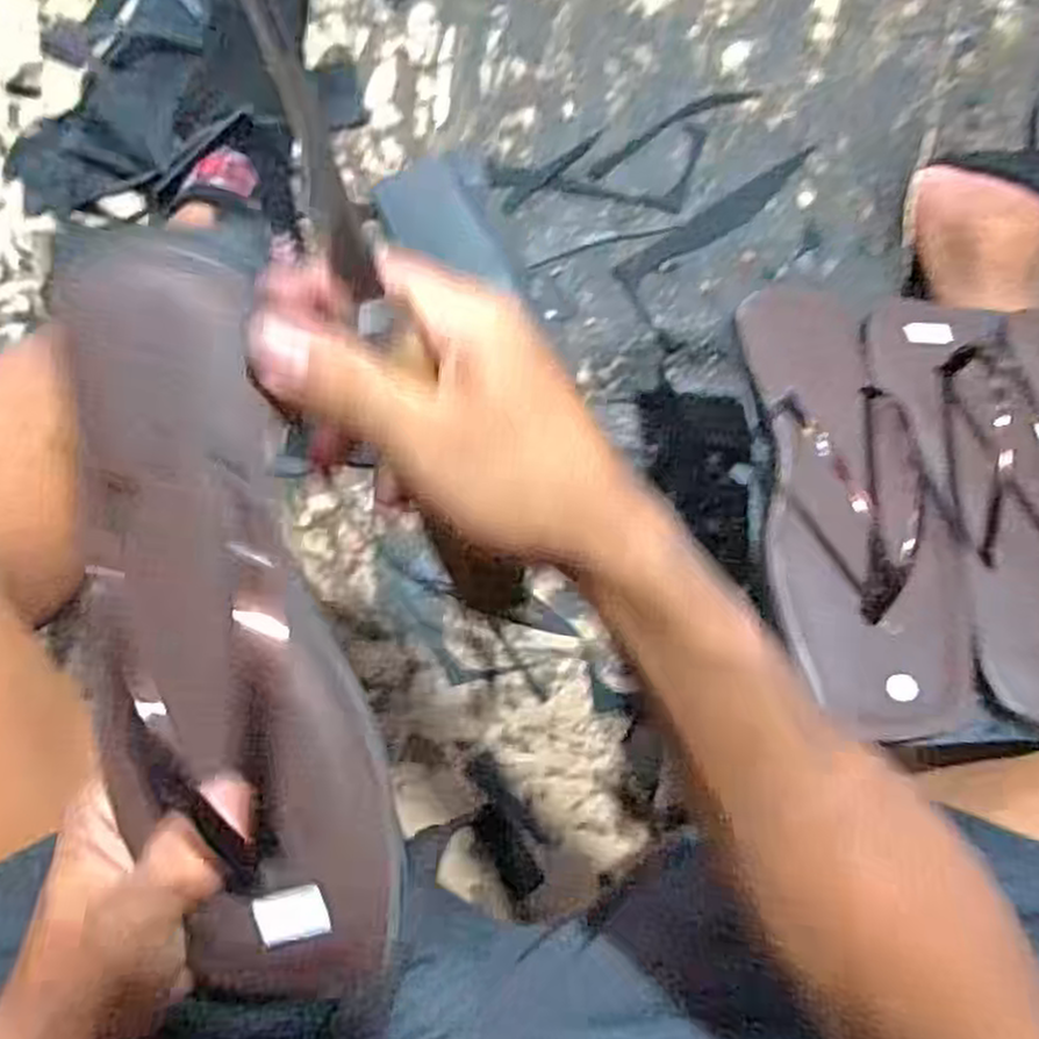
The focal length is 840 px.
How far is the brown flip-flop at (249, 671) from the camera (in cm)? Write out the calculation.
Opposite edges: (102, 257), (318, 998)
Physical span ≈ 23.6 cm
Span in pixels = √((318 - 102)² + (998 - 257)²) = 772 px
Distance from the camera = focal length × physical span / span in pixels = 840 × 23.6 / 772 = 25.7 cm
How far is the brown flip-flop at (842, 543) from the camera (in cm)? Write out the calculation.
Opposite edges: (792, 289), (907, 741)
Physical span ≈ 23.5 cm
Span in pixels = √((907 - 792)² + (741 - 289)²) = 466 px
Distance from the camera = focal length × physical span / span in pixels = 840 × 23.5 / 466 = 42.4 cm
